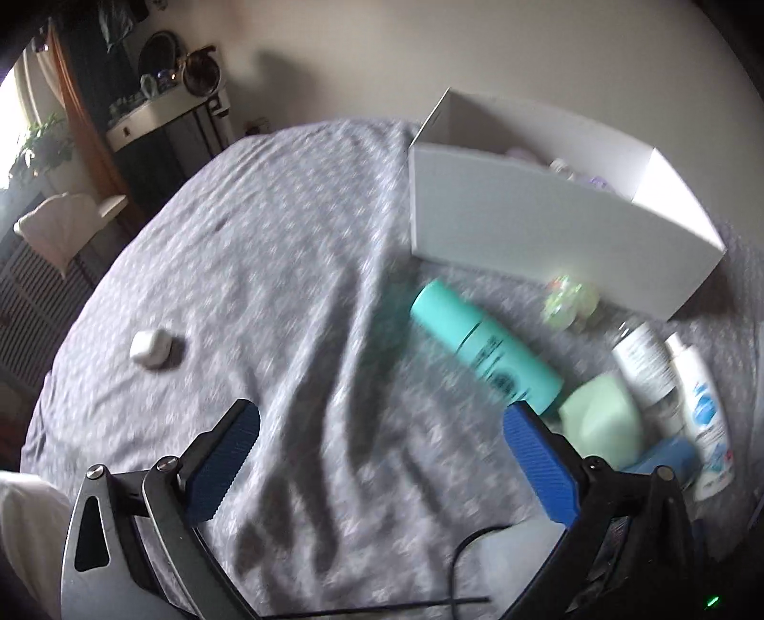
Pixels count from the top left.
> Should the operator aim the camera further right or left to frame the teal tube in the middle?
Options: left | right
right
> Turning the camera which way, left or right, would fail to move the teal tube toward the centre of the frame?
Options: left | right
left
